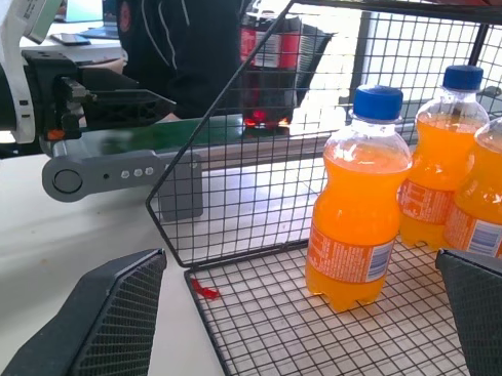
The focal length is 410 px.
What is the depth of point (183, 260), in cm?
35.1
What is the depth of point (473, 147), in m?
0.307
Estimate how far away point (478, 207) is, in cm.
30.1
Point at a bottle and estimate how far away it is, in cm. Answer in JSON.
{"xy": [367, 157], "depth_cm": 25.2}
